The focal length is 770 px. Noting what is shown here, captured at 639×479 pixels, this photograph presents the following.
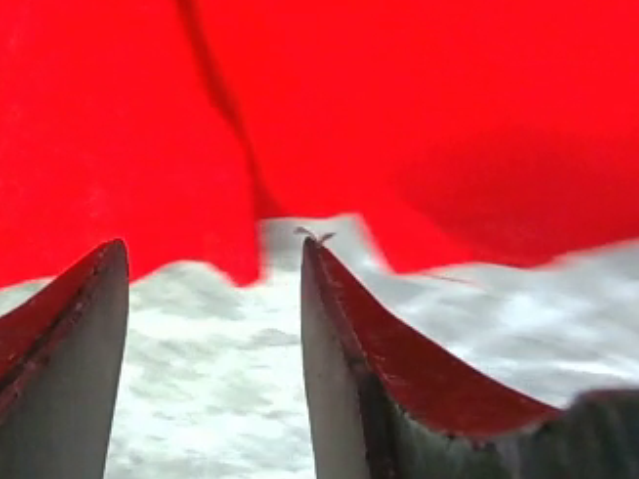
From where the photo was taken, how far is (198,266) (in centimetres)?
23.6

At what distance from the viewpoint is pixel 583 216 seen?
0.192m

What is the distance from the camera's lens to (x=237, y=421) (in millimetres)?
279

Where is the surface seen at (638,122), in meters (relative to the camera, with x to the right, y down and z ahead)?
(0.069, -0.026, 0.174)

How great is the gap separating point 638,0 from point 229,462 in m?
0.214

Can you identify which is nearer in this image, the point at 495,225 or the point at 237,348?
the point at 495,225

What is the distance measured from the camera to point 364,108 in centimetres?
18.8

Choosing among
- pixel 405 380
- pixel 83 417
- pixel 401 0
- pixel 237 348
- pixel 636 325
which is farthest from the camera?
pixel 237 348

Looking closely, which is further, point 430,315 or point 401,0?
point 430,315

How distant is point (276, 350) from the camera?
25.2cm

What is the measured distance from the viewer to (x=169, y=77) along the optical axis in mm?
192

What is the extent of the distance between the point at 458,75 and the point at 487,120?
0.52 inches

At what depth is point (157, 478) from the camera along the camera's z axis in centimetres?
31.1

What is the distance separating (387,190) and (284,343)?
72mm

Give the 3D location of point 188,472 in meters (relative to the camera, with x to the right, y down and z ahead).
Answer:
(-0.052, 0.090, 0.305)

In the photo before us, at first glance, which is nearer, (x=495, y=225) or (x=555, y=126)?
(x=555, y=126)

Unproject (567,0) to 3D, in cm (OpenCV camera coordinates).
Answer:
(5.1, -5.0, 16.1)

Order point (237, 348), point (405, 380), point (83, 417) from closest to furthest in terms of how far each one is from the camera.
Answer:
point (405, 380) < point (83, 417) < point (237, 348)

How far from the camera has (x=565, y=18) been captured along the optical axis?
0.164 metres

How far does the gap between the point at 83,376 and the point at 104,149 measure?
0.368 ft

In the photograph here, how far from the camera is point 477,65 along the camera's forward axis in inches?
6.88

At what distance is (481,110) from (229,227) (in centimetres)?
7.8

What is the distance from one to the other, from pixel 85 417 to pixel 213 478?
0.203 meters
